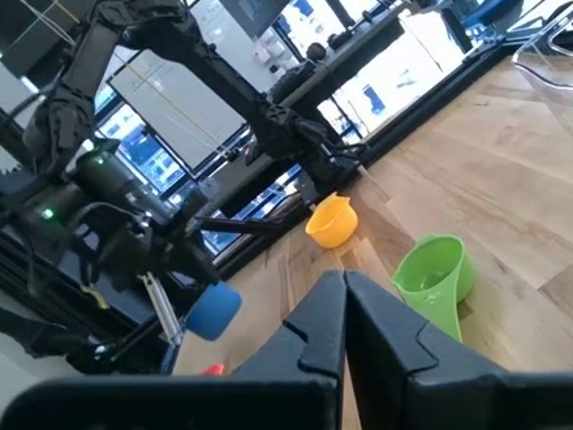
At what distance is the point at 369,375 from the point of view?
0.078 meters

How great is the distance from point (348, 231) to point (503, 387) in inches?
21.61

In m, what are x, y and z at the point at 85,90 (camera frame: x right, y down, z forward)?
(-0.237, -0.147, 0.513)

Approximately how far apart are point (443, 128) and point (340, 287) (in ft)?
2.033

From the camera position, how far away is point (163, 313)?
763 mm

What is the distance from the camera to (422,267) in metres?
0.378

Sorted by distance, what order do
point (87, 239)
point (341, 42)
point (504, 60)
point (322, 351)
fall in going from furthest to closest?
point (341, 42) > point (504, 60) > point (87, 239) > point (322, 351)

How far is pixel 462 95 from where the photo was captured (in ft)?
2.286

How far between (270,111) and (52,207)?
0.375 meters

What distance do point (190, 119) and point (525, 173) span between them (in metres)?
2.730

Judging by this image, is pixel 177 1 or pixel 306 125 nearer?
pixel 177 1

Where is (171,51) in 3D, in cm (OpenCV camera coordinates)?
(-17.2, -24.5, 64.5)

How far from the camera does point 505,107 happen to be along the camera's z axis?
0.553 meters

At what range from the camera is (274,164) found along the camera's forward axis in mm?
1141

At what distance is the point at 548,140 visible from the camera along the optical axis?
16.92 inches

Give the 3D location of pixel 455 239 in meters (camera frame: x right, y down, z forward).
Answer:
(0.143, 0.020, 0.352)

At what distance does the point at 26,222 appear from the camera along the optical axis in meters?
0.437

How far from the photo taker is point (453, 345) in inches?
2.60

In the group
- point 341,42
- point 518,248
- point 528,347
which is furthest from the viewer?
point 341,42

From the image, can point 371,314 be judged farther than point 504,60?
No

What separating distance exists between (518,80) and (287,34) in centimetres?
248.0

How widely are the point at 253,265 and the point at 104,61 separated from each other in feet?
1.320

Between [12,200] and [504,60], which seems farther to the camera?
[504,60]
